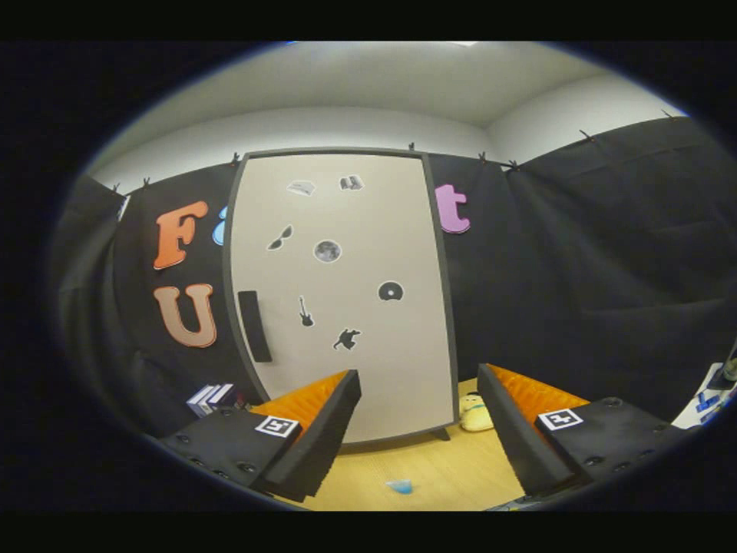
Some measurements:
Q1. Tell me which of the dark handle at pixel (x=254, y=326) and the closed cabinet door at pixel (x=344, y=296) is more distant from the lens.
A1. The closed cabinet door

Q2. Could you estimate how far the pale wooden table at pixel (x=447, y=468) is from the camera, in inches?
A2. About 15.8 inches

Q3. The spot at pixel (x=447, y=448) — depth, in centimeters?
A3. About 47.9 centimeters

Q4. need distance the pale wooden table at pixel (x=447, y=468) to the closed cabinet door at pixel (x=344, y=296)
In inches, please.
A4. About 20.7 inches

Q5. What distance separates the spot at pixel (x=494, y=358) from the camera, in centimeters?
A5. About 100.7 centimeters

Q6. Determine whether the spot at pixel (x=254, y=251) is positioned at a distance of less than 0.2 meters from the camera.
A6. No

